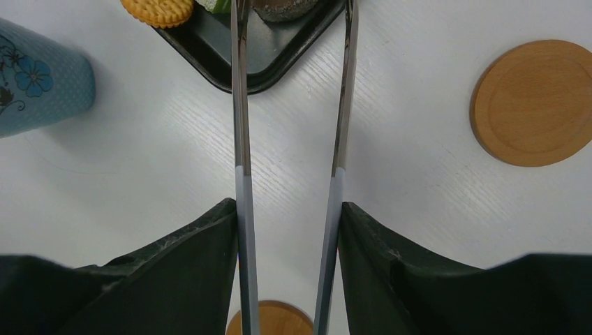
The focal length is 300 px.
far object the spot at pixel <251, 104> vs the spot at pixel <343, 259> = the spot at pixel <251, 104>
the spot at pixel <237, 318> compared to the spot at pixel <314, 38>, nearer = the spot at pixel <314, 38>
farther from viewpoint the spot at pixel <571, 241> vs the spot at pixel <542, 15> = the spot at pixel <571, 241>
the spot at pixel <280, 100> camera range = 9.4 inches
